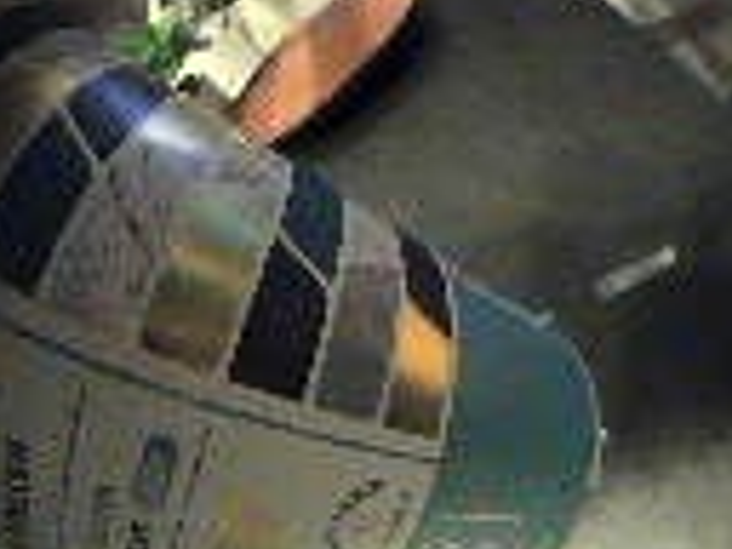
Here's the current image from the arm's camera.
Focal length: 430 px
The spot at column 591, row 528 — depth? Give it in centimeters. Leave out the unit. 14.6
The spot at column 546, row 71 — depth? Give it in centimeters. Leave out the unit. 29.0
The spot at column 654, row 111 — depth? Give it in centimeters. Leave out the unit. 21.3
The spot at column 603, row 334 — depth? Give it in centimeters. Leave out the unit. 17.9
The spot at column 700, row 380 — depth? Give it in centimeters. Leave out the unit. 13.9
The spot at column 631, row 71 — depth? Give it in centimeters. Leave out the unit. 23.9
